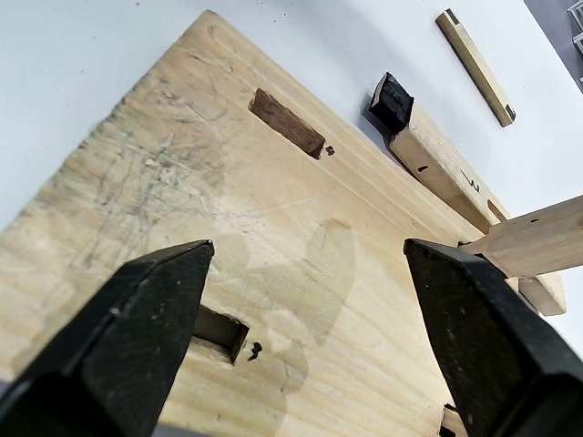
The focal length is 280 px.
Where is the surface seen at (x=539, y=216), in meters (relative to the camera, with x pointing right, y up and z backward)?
(0.131, 0.009, -0.153)

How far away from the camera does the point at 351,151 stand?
14.9 centimetres

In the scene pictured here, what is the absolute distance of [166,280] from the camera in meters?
0.070

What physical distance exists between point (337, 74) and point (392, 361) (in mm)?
171

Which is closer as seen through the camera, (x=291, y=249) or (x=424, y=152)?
(x=291, y=249)

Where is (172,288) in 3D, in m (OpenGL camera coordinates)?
(-0.034, -0.015, -0.073)

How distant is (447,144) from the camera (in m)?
0.191

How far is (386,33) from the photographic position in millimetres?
216

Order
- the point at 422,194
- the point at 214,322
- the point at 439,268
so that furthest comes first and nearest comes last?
the point at 422,194 → the point at 214,322 → the point at 439,268

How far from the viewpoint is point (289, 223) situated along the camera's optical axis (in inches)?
4.82

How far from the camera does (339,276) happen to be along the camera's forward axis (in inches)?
5.04

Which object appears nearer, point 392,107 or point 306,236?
point 306,236

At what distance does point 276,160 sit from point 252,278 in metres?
0.054

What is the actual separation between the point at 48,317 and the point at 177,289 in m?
0.041

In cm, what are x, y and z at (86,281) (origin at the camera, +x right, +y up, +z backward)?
(-6.7, -1.5, -8.6)

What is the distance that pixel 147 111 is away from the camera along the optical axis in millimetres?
104

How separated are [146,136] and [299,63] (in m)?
0.107

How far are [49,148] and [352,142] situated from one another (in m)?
0.129

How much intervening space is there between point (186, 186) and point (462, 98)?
0.840 feet

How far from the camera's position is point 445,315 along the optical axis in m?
0.074

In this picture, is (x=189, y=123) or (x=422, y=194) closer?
(x=189, y=123)

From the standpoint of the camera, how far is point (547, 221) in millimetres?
146

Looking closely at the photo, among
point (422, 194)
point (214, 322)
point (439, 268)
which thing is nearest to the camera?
point (439, 268)
